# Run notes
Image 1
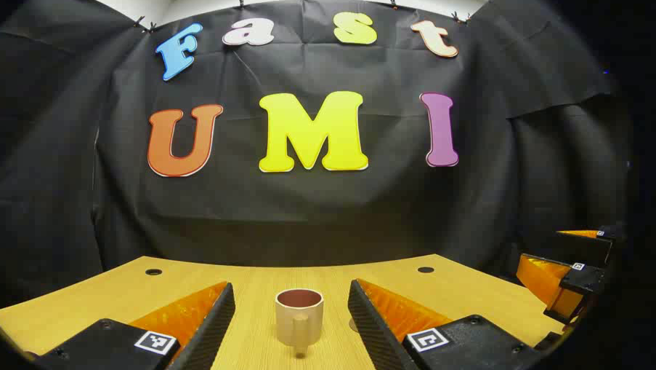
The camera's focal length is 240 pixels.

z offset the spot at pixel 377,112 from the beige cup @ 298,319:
0.493 metres
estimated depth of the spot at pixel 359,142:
0.727 metres
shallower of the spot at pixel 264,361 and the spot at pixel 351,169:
the spot at pixel 264,361
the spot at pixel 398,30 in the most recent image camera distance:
0.789 metres
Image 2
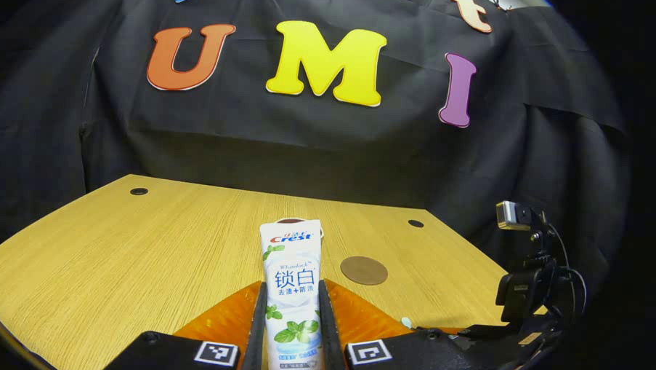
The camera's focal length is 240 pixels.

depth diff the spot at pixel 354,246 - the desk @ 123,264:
0.237 metres
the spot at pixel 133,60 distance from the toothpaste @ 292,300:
0.864 metres
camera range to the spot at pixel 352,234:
0.513 metres
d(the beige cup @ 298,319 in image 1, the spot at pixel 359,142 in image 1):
0.606 metres
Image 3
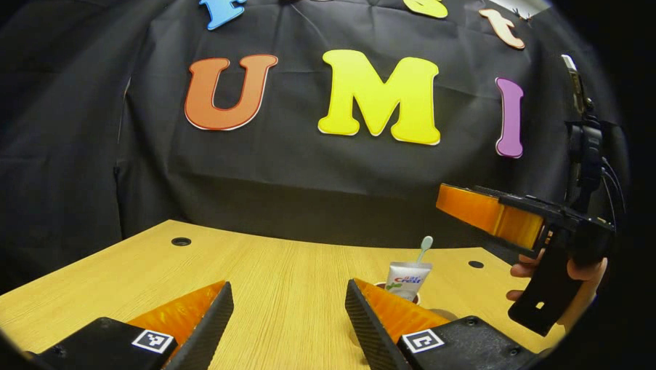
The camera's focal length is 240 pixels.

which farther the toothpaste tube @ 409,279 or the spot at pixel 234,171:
the spot at pixel 234,171
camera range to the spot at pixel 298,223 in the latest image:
0.623 metres
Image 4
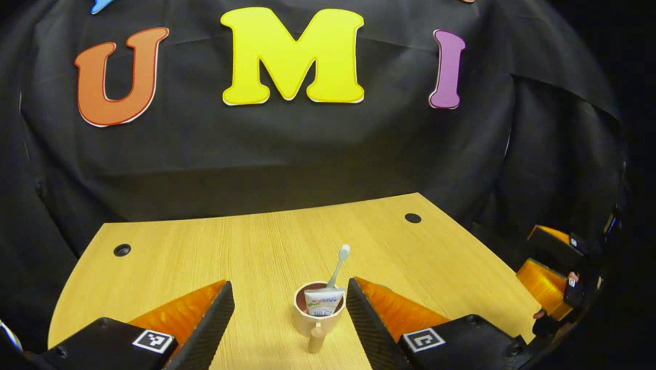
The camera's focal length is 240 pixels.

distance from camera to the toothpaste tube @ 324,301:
0.239 metres
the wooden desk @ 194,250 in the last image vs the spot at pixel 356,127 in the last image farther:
the spot at pixel 356,127 in the last image
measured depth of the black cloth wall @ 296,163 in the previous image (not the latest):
0.607 metres
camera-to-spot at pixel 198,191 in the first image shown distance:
0.644 metres
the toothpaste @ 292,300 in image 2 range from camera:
0.117 metres
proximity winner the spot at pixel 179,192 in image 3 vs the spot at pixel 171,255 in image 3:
the spot at pixel 171,255 in image 3
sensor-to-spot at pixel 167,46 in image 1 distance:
0.638 metres
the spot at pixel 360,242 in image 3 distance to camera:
0.637 metres
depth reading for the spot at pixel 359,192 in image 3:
0.617 metres
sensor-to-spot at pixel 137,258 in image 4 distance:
0.374 metres
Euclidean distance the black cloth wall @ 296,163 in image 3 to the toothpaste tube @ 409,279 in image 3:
0.465 metres
